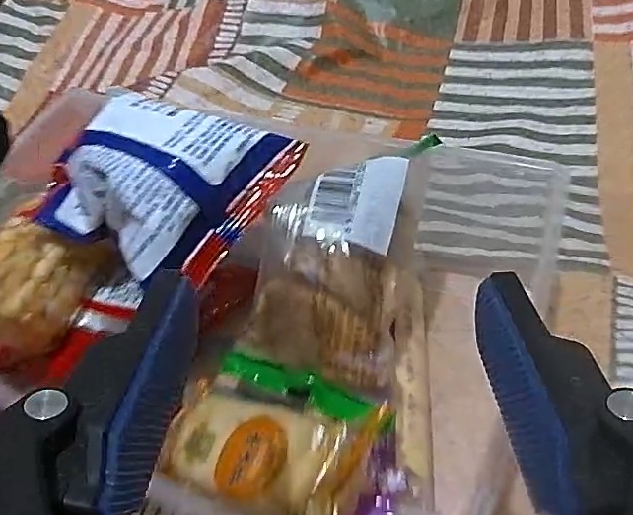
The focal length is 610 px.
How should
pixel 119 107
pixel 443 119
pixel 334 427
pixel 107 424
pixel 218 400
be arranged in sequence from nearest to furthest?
pixel 107 424
pixel 334 427
pixel 218 400
pixel 119 107
pixel 443 119

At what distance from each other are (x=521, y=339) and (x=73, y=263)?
0.207 m

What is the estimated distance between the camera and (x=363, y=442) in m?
0.186

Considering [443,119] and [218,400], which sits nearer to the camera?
[218,400]

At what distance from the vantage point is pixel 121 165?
0.747ft

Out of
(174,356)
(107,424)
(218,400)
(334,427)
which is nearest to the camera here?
(107,424)

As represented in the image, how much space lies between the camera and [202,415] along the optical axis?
0.718ft

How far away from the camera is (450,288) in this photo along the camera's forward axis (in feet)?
0.889

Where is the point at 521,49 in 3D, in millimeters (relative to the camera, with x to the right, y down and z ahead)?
(173, -170, 471)

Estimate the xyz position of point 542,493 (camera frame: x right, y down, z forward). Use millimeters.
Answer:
(31, 35, 79)

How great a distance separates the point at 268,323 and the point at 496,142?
25.3cm

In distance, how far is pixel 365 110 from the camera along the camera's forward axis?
451mm

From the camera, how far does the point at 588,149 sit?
14.77 inches

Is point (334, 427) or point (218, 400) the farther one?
point (218, 400)

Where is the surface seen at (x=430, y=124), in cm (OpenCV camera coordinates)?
(8.3, -9.6, 43.2)

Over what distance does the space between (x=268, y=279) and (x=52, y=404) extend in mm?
136

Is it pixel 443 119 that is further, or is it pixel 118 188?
pixel 443 119

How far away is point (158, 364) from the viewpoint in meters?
0.097

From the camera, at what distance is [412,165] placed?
0.700 feet

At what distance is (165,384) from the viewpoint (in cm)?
10.0

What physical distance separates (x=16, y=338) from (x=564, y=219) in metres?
0.278

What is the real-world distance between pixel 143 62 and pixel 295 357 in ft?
1.339

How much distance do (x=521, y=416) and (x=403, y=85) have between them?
0.411 m
